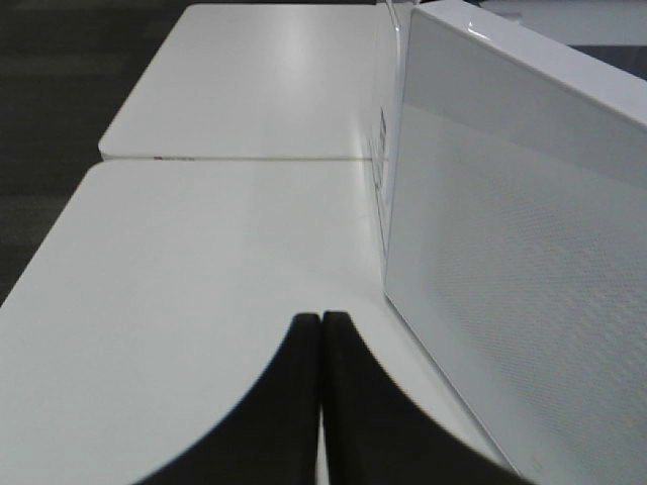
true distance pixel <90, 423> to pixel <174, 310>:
4.1 inches
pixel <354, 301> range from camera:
16.5 inches
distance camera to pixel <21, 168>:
65.5 inches
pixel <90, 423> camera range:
13.7 inches
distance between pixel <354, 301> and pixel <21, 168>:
64.0 inches
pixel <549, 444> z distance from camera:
10.8 inches
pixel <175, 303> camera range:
16.8 inches
